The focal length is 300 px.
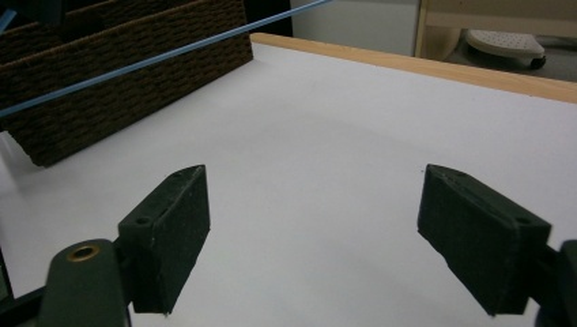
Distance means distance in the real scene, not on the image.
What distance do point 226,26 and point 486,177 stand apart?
1.387ft

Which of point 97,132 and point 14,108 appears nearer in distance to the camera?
point 14,108

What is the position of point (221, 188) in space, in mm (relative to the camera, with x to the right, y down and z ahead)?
(-67, 24, 297)

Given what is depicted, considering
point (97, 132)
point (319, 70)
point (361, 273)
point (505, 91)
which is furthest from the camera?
point (319, 70)

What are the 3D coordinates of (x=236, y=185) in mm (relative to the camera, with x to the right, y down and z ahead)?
(-51, 22, 298)

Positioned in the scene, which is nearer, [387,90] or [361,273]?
[361,273]

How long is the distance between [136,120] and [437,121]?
399mm

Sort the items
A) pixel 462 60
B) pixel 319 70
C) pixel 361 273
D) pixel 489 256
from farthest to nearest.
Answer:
pixel 462 60
pixel 319 70
pixel 361 273
pixel 489 256

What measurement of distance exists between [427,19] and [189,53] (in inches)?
48.28

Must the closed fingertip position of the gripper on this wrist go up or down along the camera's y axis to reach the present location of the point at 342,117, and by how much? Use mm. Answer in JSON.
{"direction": "up", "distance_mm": 65}

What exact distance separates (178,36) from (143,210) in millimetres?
424

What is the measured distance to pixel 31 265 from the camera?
0.258 metres

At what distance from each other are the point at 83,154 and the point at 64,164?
0.024 metres

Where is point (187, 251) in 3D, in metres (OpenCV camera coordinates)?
(-0.028, 0.025, 0.084)

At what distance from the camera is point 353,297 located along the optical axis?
19.8 cm

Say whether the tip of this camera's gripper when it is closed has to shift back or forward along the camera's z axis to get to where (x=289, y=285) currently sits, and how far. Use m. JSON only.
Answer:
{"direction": "forward", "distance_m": 0.099}

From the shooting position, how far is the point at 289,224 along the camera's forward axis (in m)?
0.252

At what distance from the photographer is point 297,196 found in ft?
0.897

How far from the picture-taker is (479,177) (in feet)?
0.846

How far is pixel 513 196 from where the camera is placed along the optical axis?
23.8cm

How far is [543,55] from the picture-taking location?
1396 millimetres

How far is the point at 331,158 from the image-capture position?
307mm

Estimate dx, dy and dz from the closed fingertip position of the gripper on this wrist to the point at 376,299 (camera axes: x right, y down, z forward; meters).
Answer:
(0.050, 0.081, 0.082)

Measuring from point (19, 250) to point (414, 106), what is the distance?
437mm

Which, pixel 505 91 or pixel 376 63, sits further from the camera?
pixel 376 63

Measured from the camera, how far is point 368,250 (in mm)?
223

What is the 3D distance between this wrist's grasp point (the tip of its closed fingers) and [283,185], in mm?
176
